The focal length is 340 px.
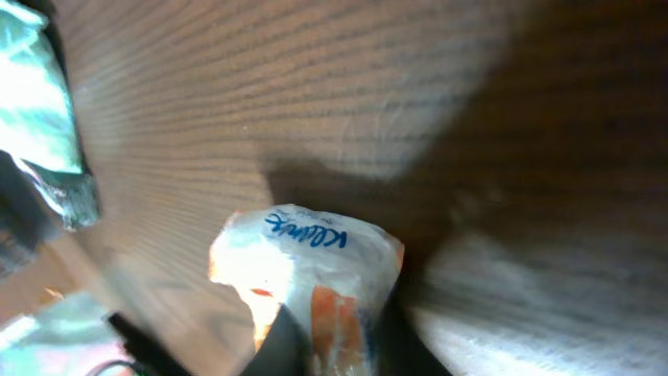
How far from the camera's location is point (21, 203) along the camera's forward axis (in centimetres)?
46.8

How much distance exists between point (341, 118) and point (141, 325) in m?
0.50

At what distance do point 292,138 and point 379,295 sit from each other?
0.146 ft

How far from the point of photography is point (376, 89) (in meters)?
0.07

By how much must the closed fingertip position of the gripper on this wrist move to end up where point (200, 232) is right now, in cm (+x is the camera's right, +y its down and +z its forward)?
(-6.1, -1.3, 6.5)

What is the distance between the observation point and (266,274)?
0.280 ft

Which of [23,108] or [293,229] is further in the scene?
[23,108]

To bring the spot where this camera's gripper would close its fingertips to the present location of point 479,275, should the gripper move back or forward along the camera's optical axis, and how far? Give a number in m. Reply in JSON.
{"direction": "back", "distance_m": 0.021}

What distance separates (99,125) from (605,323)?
213 mm

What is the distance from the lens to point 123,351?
51.0cm

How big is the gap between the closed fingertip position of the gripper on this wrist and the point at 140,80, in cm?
10.7

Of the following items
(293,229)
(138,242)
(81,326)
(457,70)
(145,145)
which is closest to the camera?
(457,70)

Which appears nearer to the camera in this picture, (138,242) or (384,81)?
(384,81)

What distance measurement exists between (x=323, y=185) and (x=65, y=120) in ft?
0.60

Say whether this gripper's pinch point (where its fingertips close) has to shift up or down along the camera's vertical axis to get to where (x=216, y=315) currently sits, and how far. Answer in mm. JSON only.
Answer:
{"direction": "down", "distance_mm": 46}

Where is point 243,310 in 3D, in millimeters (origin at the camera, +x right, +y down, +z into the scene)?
(-46, 65, 177)

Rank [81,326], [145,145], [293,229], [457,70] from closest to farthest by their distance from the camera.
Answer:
[457,70], [293,229], [145,145], [81,326]

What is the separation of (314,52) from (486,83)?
0.04 metres

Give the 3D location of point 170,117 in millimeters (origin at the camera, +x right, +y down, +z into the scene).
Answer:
(-59, -25, 125)

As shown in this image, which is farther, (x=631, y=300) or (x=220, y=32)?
(x=220, y=32)

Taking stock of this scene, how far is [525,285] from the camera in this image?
0.222 ft

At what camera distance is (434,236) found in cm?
7.6

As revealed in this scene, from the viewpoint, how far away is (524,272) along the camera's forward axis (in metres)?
0.07

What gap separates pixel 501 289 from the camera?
0.235ft

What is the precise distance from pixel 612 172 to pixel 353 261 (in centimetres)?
4.9

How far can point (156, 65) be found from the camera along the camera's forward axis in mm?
113

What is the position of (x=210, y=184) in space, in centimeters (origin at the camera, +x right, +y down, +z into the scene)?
(-4.7, -0.1, 13.1)
